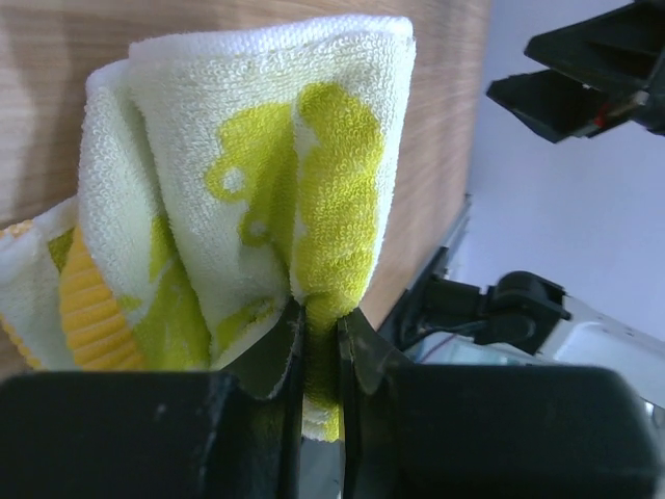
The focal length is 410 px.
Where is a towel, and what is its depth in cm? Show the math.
Pixel: (239, 150)
Edge pixels: (80, 164), (383, 233)
Apparent size = sqrt((383 - 80)^2 + (233 - 164)^2) = 311 px
Physical size ≈ 7.9 cm
Depth = focal length * physical size / apparent size = 410 * 7.9 / 311 = 10.4 cm
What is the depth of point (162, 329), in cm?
12.0
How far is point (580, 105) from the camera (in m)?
0.339
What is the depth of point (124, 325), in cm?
11.0
